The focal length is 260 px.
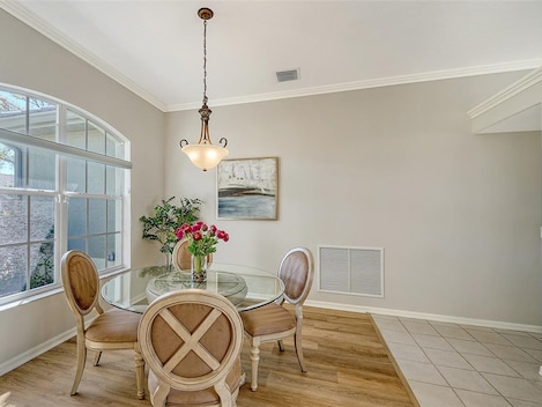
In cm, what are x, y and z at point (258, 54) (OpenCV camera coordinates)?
(-17, -158, 279)

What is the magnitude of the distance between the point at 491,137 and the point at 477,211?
850mm

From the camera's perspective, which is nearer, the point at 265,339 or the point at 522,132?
the point at 265,339

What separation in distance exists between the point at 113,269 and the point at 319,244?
272cm

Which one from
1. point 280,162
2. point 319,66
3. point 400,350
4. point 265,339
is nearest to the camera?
point 265,339

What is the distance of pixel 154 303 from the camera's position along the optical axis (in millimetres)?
1076

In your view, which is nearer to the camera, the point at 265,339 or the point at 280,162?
the point at 265,339

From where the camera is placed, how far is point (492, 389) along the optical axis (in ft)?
7.21

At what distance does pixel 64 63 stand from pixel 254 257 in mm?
3163

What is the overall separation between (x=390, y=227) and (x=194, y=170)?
284 centimetres

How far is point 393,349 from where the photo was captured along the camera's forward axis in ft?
8.73

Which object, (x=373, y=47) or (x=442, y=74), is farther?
(x=442, y=74)

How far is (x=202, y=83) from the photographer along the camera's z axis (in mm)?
3326

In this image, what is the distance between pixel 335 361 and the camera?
7.85 feet

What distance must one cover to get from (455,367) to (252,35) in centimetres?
342

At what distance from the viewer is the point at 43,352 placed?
211 centimetres

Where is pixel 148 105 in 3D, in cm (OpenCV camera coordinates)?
(-183, -143, 363)

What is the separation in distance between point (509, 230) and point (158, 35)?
13.9 ft

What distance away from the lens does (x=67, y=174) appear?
8.02 feet

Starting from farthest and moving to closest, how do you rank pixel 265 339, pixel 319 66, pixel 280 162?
pixel 280 162 > pixel 319 66 > pixel 265 339

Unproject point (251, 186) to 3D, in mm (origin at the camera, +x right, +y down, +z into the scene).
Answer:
(-329, -244, 3824)

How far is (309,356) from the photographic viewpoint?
243cm

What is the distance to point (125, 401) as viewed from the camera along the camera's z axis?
1685 millimetres
